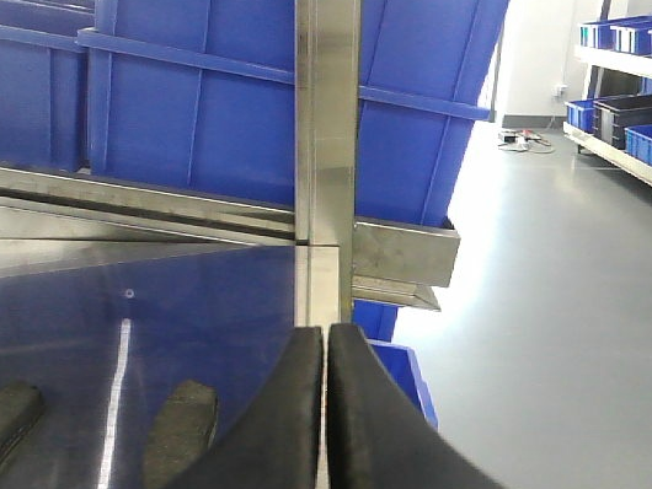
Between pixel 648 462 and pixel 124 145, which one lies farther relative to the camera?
pixel 648 462

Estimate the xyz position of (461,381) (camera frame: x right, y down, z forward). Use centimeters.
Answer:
(41.2, 41.5, 187.4)

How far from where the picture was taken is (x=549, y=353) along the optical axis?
80.22 inches

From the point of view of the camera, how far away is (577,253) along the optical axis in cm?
281.7

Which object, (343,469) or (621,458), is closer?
(343,469)

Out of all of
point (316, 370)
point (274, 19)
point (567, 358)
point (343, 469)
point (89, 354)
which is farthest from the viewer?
point (567, 358)

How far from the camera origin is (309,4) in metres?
0.573

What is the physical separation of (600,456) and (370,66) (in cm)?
134.3

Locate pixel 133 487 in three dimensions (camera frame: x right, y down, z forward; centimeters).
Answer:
(-10.3, 13.1, 33.7)

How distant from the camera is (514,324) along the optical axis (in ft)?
7.222

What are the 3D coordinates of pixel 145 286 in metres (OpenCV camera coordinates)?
(-0.164, 0.039, 0.560)

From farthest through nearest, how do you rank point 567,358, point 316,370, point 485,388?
point 567,358, point 485,388, point 316,370

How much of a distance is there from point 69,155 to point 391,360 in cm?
74.6

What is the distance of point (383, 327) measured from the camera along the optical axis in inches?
50.31

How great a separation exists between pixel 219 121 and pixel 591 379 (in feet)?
5.338

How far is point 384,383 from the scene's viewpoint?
0.097 m

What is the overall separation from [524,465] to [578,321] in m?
0.848

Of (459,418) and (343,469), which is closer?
(343,469)

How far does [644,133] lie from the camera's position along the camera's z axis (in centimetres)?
355.5

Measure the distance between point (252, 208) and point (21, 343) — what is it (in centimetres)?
29.9

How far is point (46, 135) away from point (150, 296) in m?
0.338

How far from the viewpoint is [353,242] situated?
719mm

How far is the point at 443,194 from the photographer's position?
2.458 ft
